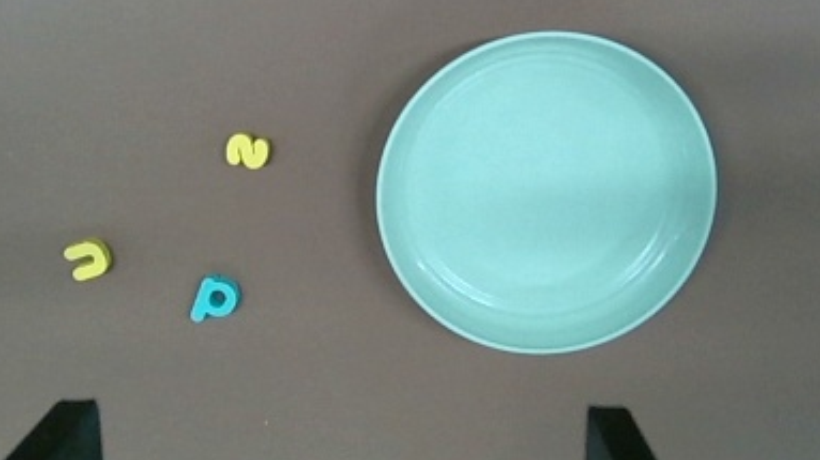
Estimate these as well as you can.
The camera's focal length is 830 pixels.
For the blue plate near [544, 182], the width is 198 mm.
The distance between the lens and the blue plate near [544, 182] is 504 mm.
